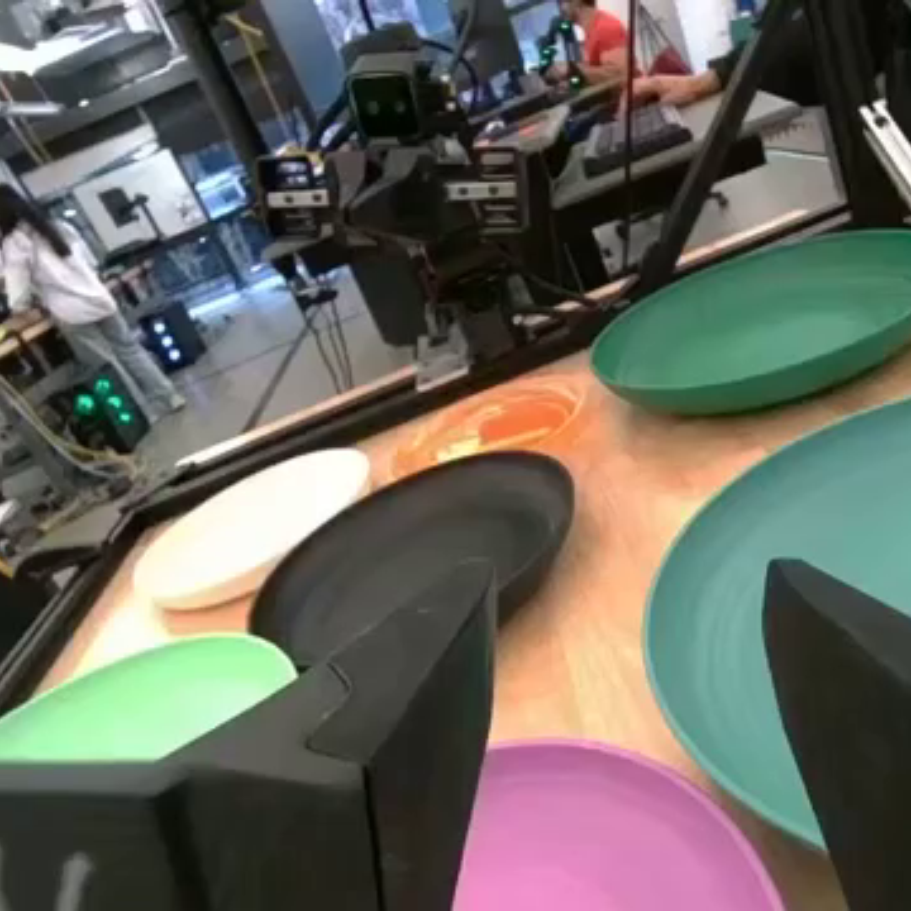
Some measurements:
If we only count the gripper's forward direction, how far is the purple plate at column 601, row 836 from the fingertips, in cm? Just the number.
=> 11.2
